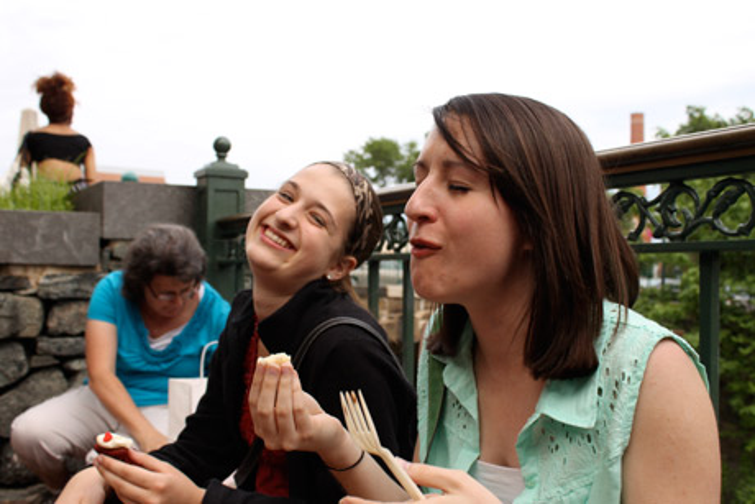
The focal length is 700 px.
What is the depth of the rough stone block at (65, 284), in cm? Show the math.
Endpoints: (37, 287), (96, 284)
Actual size ≈ 35.9 cm
Size in the image = sqrt((96 - 37)^2 + (287 - 284)^2) = 59 px
Depth = focal length * actual size / size in the image = 700 * 35.9 / 59 = 425.9 cm
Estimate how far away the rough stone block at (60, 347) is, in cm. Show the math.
Endpoints: (36, 346), (84, 346)
Actual size ≈ 29.2 cm
Size in the image = 84 - 36 = 48 px
Depth = focal length * actual size / size in the image = 700 * 29.2 / 48 = 425.8 cm
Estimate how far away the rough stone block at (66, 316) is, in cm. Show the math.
Endpoints: (46, 318), (86, 318)
Actual size ≈ 24.3 cm
Size in the image = 86 - 46 = 40 px
Depth = focal length * actual size / size in the image = 700 * 24.3 / 40 = 425.2 cm
